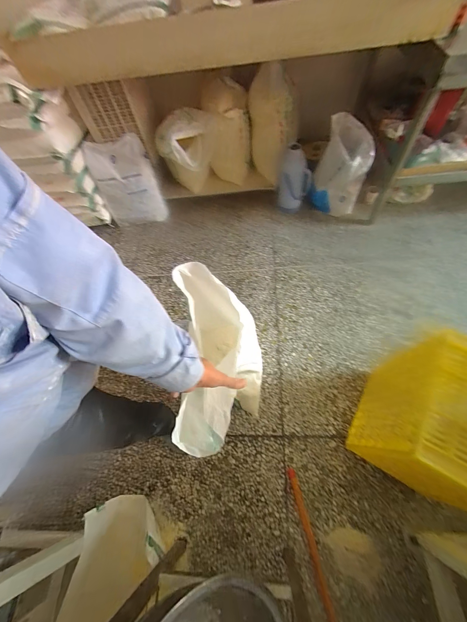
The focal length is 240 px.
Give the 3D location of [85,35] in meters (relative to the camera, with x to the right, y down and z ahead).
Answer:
(-0.513, -0.954, 0.829)

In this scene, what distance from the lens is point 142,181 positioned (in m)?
1.41

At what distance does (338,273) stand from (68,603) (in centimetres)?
170.5

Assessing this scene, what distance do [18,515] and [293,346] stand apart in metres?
1.33

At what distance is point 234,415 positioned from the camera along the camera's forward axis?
3.509 feet

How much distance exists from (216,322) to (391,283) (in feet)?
3.18

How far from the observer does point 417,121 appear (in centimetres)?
114.3

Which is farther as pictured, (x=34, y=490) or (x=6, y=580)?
(x=34, y=490)

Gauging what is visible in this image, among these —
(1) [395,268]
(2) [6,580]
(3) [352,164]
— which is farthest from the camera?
(1) [395,268]

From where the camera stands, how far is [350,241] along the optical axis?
57.13 inches

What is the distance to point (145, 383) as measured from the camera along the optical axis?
118.3 centimetres

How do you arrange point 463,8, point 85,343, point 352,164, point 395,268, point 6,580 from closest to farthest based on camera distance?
point 85,343 < point 6,580 < point 463,8 < point 352,164 < point 395,268

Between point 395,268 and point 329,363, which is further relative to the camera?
point 395,268

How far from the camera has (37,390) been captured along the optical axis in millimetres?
244

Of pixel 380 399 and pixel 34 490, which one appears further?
pixel 34 490

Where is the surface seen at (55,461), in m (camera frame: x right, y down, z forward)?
(-0.751, 0.637, 1.011)

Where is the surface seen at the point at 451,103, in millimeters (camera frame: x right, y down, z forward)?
(928, -883, 1017)

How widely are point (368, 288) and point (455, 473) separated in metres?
0.95

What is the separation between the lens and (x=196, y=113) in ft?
4.29

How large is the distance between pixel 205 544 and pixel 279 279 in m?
1.21

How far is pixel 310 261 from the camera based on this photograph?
4.618 feet

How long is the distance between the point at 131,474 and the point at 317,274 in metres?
1.32

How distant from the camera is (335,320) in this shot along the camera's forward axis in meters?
1.22
